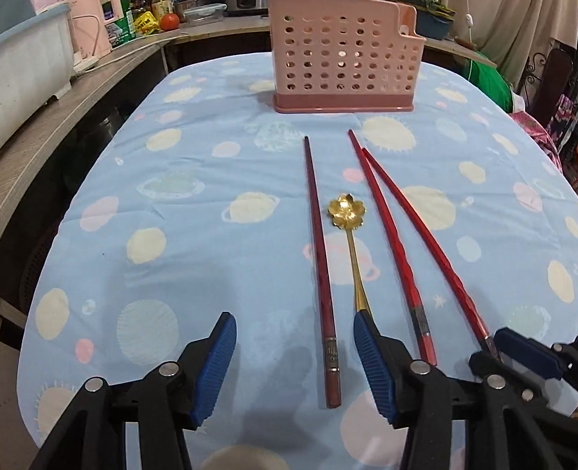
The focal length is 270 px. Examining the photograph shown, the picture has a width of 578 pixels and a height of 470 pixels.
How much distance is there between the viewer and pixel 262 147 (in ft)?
0.85

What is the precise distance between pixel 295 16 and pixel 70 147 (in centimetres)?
58.5

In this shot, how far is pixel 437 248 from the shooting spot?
0.18 meters

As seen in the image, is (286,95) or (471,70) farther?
(471,70)

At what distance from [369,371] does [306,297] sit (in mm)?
77

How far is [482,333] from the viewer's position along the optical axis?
0.14 metres

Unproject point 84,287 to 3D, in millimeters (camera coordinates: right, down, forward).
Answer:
(-164, 40, 168)

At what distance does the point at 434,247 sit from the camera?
0.18 m

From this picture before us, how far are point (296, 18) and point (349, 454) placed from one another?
0.35m

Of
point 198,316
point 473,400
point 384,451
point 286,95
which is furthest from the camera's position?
point 286,95

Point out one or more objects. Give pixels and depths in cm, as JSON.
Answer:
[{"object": "dark maroon chopstick", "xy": [318, 259], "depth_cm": 17.9}, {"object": "gold flower spoon", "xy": [347, 223], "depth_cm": 19.5}, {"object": "pink perforated utensil caddy", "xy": [344, 53], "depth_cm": 24.7}]

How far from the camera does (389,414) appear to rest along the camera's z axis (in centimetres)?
6.4

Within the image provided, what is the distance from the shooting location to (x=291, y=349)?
0.476 ft

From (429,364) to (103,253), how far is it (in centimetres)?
23.3

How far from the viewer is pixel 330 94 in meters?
0.29

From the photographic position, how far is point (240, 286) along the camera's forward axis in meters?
0.17

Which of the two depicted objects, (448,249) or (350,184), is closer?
(448,249)

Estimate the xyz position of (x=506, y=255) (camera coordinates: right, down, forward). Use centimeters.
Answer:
(18.4, 1.5, 17.5)
